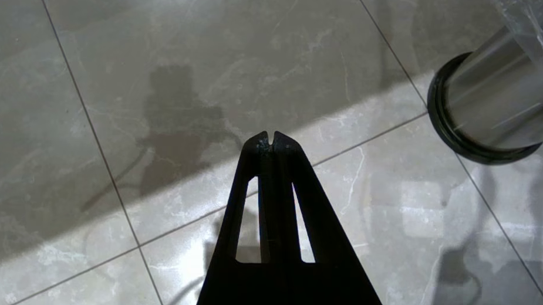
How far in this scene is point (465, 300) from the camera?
69.2 centimetres

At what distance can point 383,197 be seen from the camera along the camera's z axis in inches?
28.79

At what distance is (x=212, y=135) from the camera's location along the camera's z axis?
2.407 feet

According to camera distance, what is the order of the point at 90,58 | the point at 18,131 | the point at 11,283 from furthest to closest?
the point at 90,58 → the point at 18,131 → the point at 11,283

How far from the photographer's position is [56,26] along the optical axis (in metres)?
0.77

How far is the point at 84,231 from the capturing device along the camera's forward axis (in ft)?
2.15

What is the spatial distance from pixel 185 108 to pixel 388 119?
0.40m

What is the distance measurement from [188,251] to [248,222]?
0.15 meters

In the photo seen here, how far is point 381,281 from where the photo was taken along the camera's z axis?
687 millimetres

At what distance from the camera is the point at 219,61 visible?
78.3 cm

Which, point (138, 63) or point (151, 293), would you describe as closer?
point (151, 293)

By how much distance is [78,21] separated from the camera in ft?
2.55

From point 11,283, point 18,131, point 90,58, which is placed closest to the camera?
point 11,283

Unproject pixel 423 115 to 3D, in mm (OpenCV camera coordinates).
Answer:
(296, -72, 789)

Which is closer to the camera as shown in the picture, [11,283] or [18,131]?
[11,283]

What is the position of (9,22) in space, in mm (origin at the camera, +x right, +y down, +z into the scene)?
(-547, -272, 764)

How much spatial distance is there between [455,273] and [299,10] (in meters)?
0.60

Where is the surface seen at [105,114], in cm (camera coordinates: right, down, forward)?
(-32.4, -7.5, 72.5)

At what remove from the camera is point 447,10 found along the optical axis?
2.846 feet

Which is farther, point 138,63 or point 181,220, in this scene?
point 138,63

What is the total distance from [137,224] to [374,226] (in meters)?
0.43

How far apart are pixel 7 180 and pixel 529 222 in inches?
38.08

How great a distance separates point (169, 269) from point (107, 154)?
0.807ft
